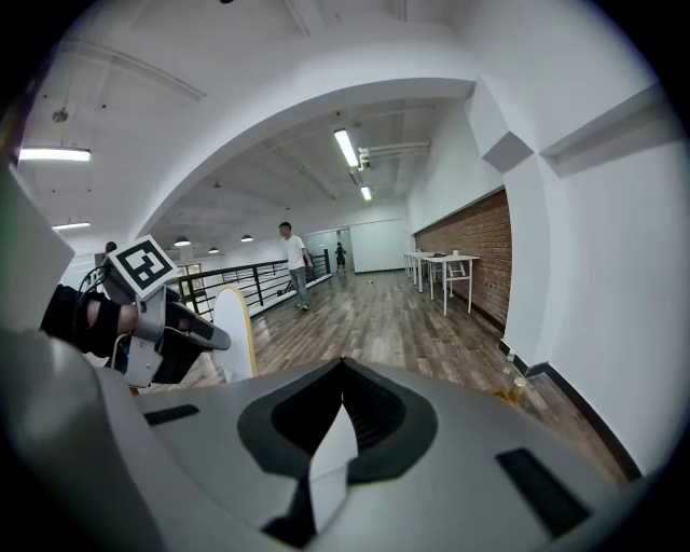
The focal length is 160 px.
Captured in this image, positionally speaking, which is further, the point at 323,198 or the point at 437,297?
the point at 323,198

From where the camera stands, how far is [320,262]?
5724 mm

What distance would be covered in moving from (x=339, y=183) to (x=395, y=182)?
178.1 cm

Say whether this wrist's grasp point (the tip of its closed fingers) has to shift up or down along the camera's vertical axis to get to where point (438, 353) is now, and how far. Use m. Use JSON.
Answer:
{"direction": "down", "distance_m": 0.605}

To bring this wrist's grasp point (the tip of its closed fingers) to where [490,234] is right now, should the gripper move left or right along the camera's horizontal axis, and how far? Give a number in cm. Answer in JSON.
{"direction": "right", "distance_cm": 166.6}

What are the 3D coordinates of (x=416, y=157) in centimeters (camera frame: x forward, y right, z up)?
(314.0, 176.5, 288.4)

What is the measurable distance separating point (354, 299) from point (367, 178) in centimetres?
348.1

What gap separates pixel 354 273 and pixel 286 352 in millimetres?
4444

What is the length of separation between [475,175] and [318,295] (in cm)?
378.0

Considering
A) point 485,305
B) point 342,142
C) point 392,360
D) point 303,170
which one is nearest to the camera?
point 392,360

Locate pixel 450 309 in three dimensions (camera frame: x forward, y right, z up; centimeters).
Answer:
(208.0, 155.4, -43.6)

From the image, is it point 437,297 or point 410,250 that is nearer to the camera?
point 437,297

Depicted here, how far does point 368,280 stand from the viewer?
521.1 centimetres

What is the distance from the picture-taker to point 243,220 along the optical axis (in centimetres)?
504.9

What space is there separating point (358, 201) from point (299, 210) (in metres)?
2.148

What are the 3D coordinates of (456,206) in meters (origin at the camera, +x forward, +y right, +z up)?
(1.915, 1.615, 1.034)

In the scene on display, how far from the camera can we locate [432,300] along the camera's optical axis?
258.7 cm

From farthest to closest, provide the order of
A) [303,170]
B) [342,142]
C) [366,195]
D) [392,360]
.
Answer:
[366,195] → [303,170] → [342,142] → [392,360]

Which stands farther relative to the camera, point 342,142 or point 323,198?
point 323,198

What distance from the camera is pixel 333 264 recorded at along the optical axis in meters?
5.707

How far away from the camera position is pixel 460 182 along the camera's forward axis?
64.71 inches

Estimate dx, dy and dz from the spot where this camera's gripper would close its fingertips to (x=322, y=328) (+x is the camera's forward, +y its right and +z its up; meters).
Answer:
(2.059, -0.254, -0.611)

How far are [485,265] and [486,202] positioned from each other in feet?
2.432

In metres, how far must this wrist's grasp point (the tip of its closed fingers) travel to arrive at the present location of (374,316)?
2.339

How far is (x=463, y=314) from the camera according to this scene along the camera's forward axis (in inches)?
73.38

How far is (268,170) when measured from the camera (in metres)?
3.227

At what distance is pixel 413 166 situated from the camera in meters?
3.558
